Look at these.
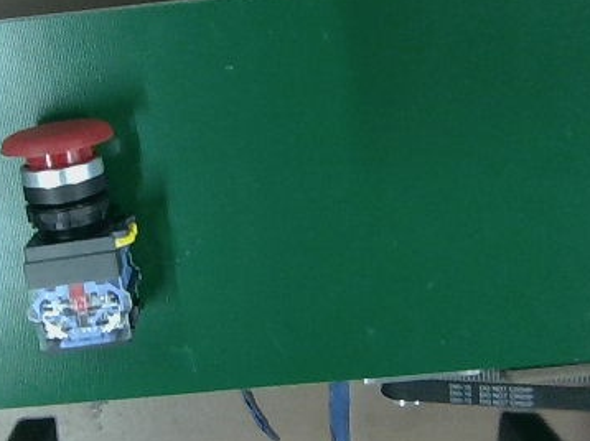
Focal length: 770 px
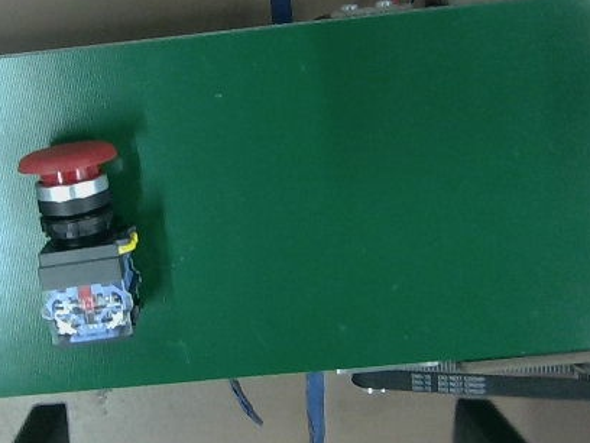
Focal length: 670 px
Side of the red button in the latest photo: left.
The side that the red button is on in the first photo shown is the left.
